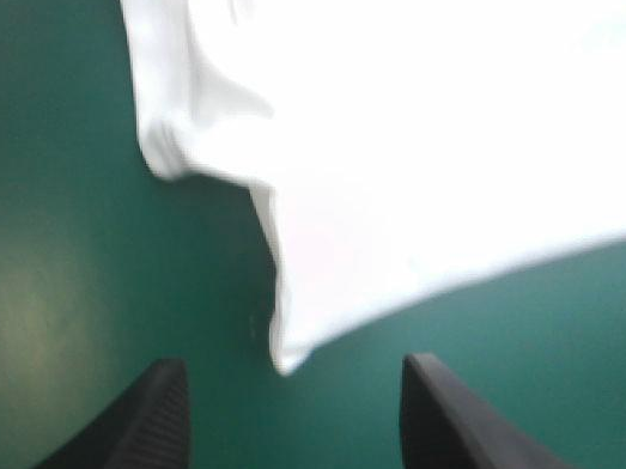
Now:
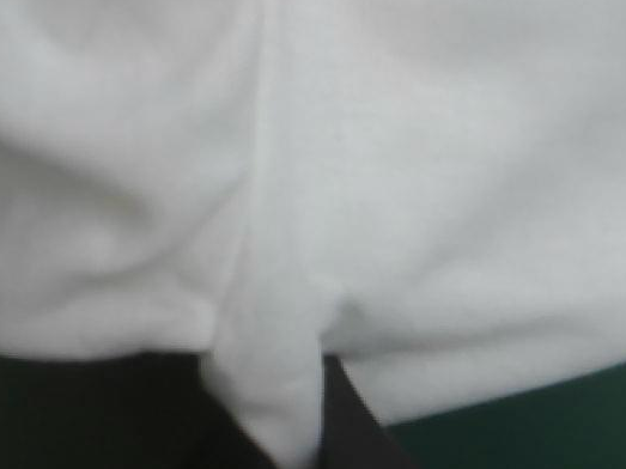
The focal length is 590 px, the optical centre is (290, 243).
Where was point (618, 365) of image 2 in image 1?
[501, 270]
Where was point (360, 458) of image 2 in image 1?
on the gripper
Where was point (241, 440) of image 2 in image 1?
on the gripper
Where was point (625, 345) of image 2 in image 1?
[500, 251]
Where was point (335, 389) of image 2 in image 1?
on the gripper
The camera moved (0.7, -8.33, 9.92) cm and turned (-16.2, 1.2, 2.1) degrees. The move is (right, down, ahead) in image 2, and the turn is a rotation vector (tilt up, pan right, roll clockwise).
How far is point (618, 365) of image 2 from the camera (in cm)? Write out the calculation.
Same point in image 1: (501, 270)
Lens distortion: small
With the camera's turn undone = (501, 270) rotated by (16.2, -1.2, -2.1) degrees = (491, 93)
Shift in y = 93 - 365 = -272 px
Pixels from centre = 93 - 243 = -150 px
Depth = (focal length × move down - pixels from centre × move ahead) / shift = (590 × (-8.33) - (-150) × 9.92) / (-272) = (-4914.7 - (-1488)) / (-272) = -3426.7 / (-272) = 12.6 cm
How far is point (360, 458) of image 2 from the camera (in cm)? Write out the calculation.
Same point in image 1: it moves with the camera, so can't triangulate
Estimated depth ≈ 7.9 cm
